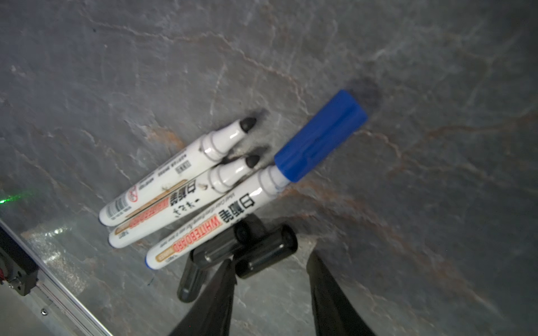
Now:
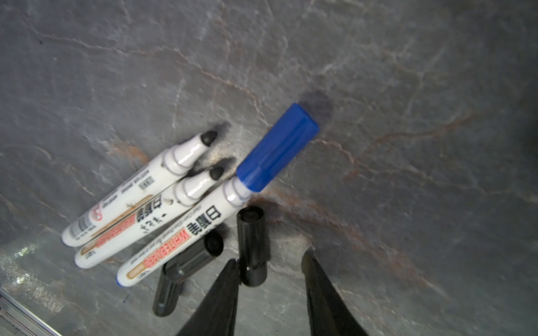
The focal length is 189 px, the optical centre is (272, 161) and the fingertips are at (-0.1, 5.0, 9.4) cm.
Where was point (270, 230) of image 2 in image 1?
[300, 224]
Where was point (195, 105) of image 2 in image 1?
[234, 92]
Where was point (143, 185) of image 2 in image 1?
[180, 169]
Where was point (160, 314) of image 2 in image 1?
[184, 299]
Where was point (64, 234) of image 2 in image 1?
[101, 213]
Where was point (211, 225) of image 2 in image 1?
[243, 214]
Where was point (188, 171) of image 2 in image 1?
[223, 158]
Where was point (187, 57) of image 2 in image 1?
[231, 43]
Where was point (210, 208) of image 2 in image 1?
[244, 196]
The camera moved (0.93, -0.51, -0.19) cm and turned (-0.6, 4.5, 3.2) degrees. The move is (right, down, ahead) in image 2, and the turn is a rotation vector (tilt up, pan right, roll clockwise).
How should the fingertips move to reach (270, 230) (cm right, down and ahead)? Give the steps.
Same point in image 1: (300, 224)
Lens distortion: small
Corrected for the turn = (300, 224) rotated by (0.6, -4.5, -3.2) degrees = (288, 220)
Disparity in x = 288 − 270 = 18 px
Pixels from centre = 288 − 272 = 16 px
Depth = (focal length × move right − pixels from centre × move ahead) / disparity = (189 × 0.93 − 16 × (-0.19)) / 18 = (175.77 − (-3.04)) / 18 = 178.81 / 18 = 9.9 cm
Right of the camera ≈ -0.1 cm
Down from the camera ≈ 3.4 cm
Offset = (right, down, depth) − fingertips = (-0.1, 3.4, 9.9) − (-0.1, 5.0, 9.4) = (0.0, -1.6, 0.5) cm
Between the fingers? maybe
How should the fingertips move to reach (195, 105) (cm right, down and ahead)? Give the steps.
Same point in image 1: (234, 92)
Lens distortion: small
Corrected for the turn = (234, 92) rotated by (0.6, -4.5, -3.2) degrees = (214, 91)
Disparity in x = 214 − 195 = 19 px
Pixels from centre = 214 − 272 = -58 px
Depth = (focal length × move right − pixels from centre × move ahead) / disparity = (189 × 0.93 − (-58) × (-0.19)) / 19 = (175.77 − 11.02) / 19 = 164.75 / 19 = 8.7 cm
Right of the camera ≈ -3.5 cm
Down from the camera ≈ -2.4 cm
Offset = (right, down, depth) − fingertips = (-3.5, -2.4, 8.7) − (-0.1, 5.0, 9.4) = (-3.4, -7.4, -0.7) cm
Between the fingers? no
